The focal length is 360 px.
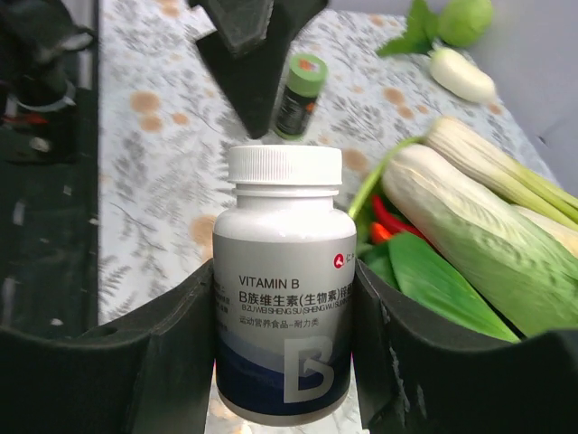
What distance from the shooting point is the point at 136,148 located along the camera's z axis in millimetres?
444

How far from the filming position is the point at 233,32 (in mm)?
122

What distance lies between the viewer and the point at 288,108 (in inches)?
18.20

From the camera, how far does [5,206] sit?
373 mm

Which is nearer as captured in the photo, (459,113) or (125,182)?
(125,182)

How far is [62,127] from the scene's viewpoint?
1.411ft

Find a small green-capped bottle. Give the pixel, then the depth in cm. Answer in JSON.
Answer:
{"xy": [299, 90], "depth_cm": 43.7}

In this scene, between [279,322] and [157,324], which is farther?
[279,322]

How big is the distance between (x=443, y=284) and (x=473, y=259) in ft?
0.160

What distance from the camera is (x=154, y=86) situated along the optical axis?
502 millimetres

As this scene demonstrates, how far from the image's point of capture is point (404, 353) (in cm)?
7.6

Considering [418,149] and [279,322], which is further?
[418,149]

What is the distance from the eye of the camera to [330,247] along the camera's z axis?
0.352ft

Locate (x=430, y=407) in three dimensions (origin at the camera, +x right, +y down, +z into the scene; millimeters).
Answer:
(26, 34, 64)

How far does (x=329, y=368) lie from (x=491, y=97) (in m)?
0.674

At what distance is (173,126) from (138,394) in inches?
18.00

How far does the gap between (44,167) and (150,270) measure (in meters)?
0.181

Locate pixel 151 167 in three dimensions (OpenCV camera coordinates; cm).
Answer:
(-17.0, -6.5, 43.5)
